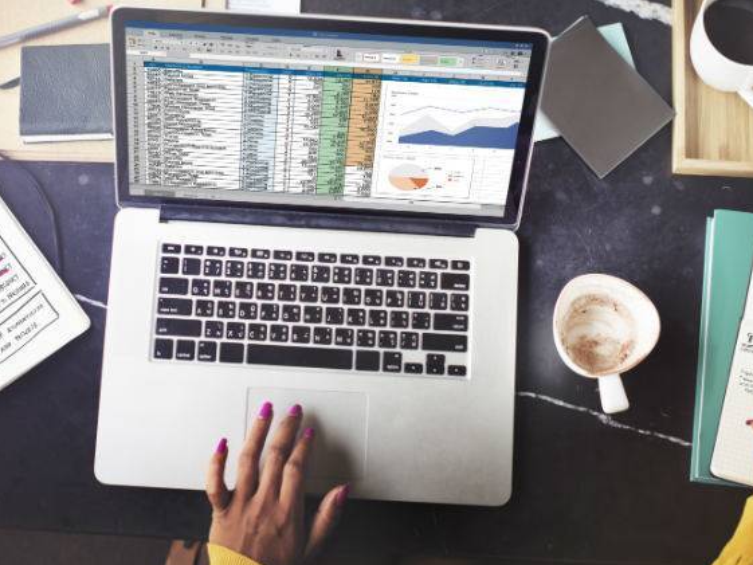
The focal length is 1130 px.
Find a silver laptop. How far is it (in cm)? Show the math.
Position in the image: (316, 246)
Edges: (316, 16), (316, 487)
Span in the image = 487 - 16 = 471 px
Physical span ≈ 40.7 cm
Depth = focal length · physical span / span in the image = 1130 · 40.7 / 471 = 97.6 cm
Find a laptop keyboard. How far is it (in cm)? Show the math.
Position in the image: (314, 310)
Edges: (159, 302), (470, 318)
Span in the image = √((470 - 159)² + (318 - 302)²) = 311 px
Physical span ≈ 27.2 cm
Depth = focal length · physical span / span in the image = 1130 · 27.2 / 311 = 98.8 cm
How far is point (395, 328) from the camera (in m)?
0.99
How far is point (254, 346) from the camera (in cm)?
98.2
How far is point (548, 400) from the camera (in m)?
1.01
